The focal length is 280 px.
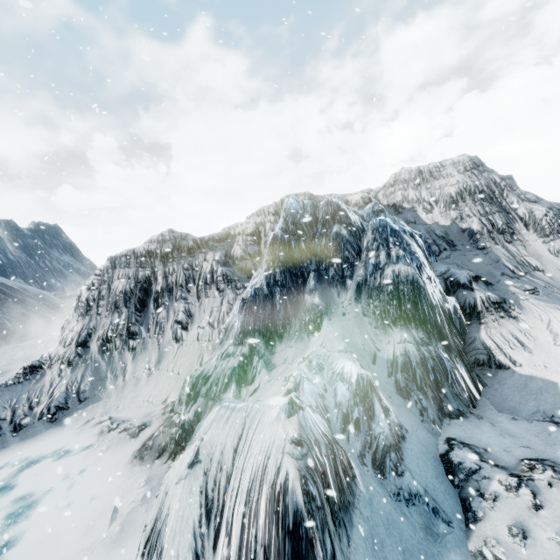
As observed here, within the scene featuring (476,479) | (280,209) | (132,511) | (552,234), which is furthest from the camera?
(280,209)

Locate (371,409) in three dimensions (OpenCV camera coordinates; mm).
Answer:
(1454, 2053, 4453)

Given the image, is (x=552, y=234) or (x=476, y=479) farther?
(x=552, y=234)

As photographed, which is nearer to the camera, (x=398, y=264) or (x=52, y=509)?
(x=52, y=509)

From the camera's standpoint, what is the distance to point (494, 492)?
3.39 meters

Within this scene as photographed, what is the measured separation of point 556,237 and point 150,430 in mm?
12274

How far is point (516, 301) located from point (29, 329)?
32841 millimetres

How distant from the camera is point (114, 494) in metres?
4.98

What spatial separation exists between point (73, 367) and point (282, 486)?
30.0ft

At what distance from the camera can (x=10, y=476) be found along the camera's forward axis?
6.26 metres

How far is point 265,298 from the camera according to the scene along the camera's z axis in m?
7.70

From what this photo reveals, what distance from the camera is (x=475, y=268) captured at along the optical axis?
26.8 feet

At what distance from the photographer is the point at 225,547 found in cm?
319

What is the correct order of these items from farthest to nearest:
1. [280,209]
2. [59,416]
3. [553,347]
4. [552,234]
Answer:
1. [280,209]
2. [552,234]
3. [59,416]
4. [553,347]

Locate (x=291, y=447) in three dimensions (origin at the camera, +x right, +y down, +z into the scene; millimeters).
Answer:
(142, 2020, 3375)

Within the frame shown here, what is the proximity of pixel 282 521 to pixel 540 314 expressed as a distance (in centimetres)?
699

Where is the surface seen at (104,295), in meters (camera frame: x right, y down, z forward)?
(-6.79, 0.59, 10.84)

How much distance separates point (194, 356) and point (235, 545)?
250 inches

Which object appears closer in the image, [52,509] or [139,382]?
[52,509]

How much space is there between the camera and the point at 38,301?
29.9 metres

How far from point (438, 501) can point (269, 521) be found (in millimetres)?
2150

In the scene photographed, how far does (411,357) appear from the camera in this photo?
5.49 metres

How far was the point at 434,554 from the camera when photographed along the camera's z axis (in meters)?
3.03
